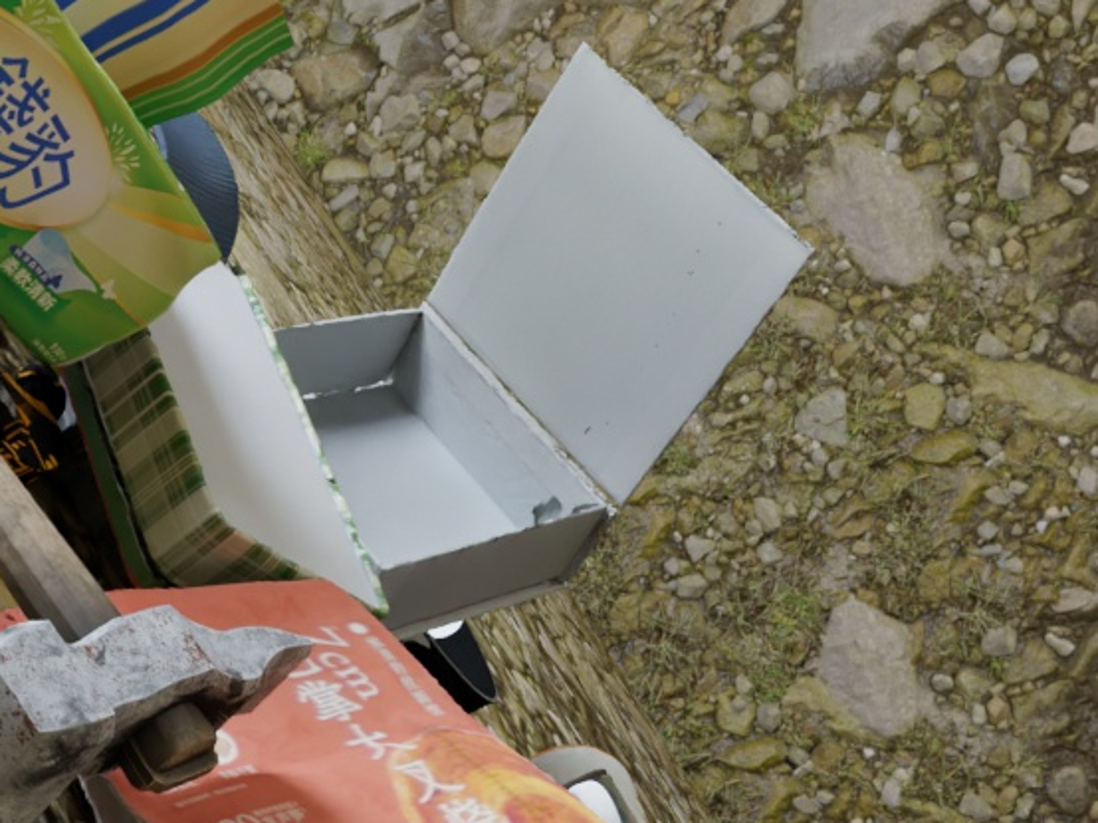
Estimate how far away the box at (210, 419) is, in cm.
71.1
